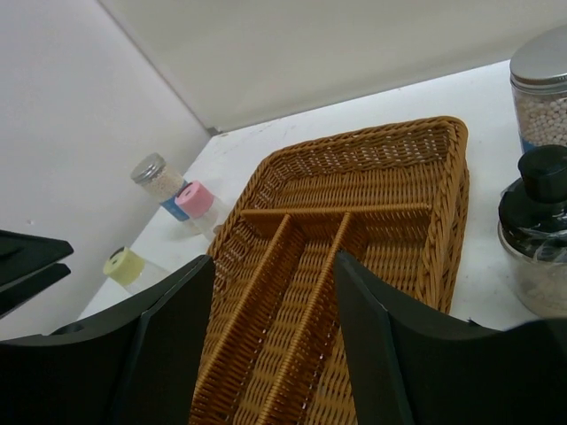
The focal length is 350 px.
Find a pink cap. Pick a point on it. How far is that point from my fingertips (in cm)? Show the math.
Where the fingertips would meet: pixel (273, 260), depth ≈ 14.9 cm
Pink cap: pixel (193, 199), depth ≈ 48.3 cm
Ahead = object depth - fingertip depth = 48.3 - 14.9 = 33.4 cm
Right of the fingertips ≈ -12.2 cm
Down from the fingertips ≈ -4.1 cm
Total distance = √(ahead² + right² + down²) = √(33.4² + (-12.2)² + (-4.1)²) = 35.8 cm
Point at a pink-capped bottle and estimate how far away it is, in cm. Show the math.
Pixel: (207, 212)
Edge pixels: (191, 220), (215, 197)
Size in the image = √((215 - 191)² + (220 - 197)²) = 33 px
Physical size ≈ 4.7 cm
Distance from the camera = focal length · physical size / size in the image = 350 · 4.7 / 33 = 49.8 cm
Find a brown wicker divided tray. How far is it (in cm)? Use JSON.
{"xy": [378, 194], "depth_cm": 42.3}
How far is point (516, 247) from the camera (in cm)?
21.1
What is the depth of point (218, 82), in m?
0.80
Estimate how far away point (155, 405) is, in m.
0.08
